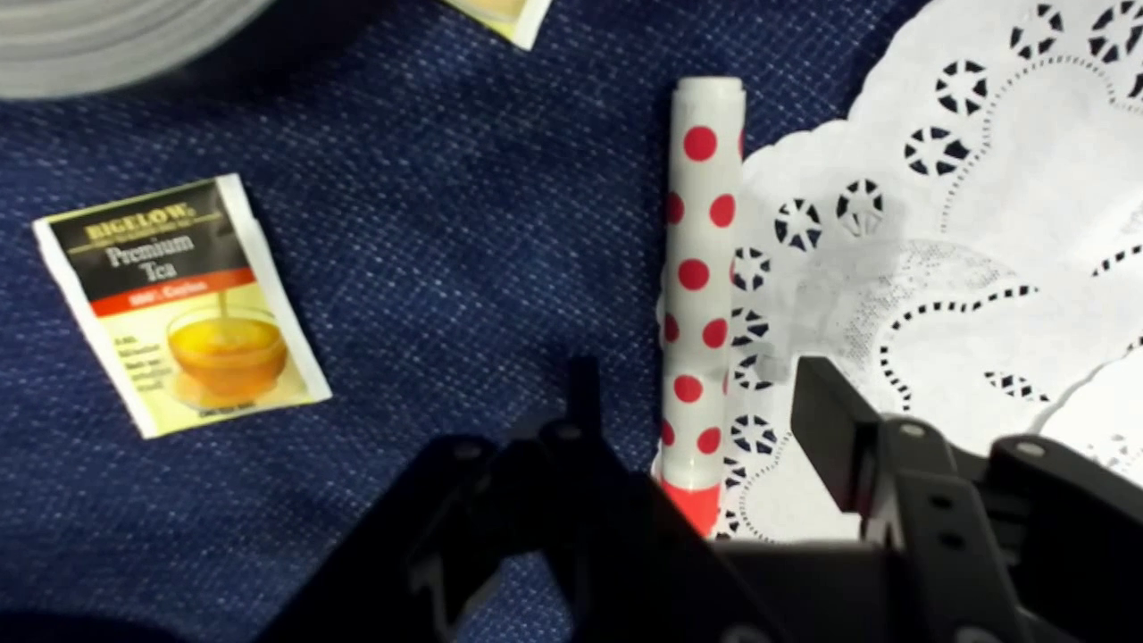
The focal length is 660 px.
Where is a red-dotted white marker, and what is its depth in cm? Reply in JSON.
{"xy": [708, 110], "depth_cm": 14.7}
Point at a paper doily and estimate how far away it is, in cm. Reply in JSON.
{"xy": [938, 266], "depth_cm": 17.4}
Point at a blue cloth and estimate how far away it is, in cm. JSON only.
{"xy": [450, 162], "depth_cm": 15.8}
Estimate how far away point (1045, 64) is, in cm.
15.5
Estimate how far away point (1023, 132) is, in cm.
16.1
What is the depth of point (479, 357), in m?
0.18
